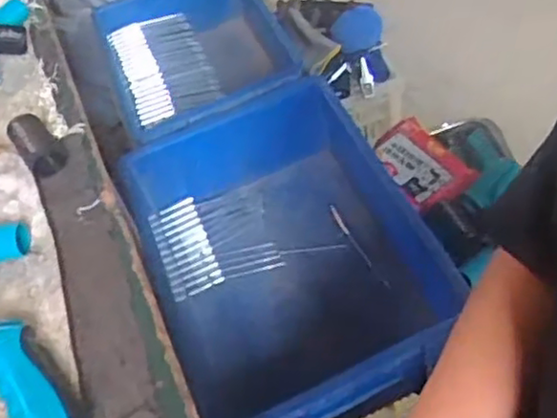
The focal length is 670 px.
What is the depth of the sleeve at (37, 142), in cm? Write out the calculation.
Endpoints: (17, 115), (57, 173)
True size ≈ 6.7 cm
Size in the image = √((57 - 17)² + (173 - 115)²) = 70 px
Depth = focal length × true size / size in the image = 670 × 6.7 / 70 = 64.1 cm
